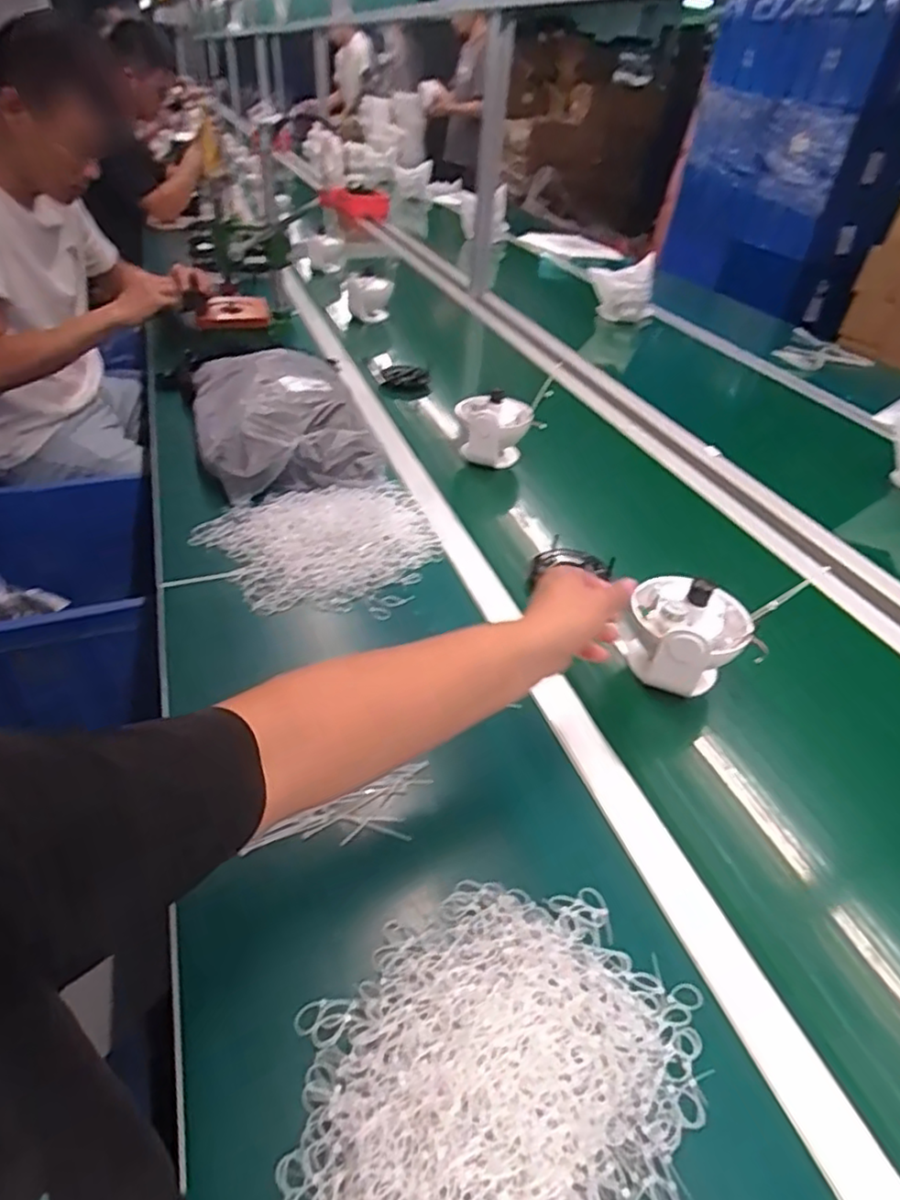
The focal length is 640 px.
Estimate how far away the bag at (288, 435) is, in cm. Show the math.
Edges: (198, 456), (370, 428)
Real size ~ 27.2 cm
Size in pixels = sqrt((370 - 198)**2 + (456 - 428)**2) = 174 px
Distance from the camera = focal length * real size / size in pixels = 640 * 27.2 / 174 = 100.0 cm
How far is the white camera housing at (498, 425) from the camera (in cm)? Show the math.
Edges: (454, 414), (533, 414)
Real size ~ 12.8 cm
Size in pixels = 533 - 454 = 79 px
Distance from the camera = focal length * real size / size in pixels = 640 * 12.8 / 79 = 103.7 cm
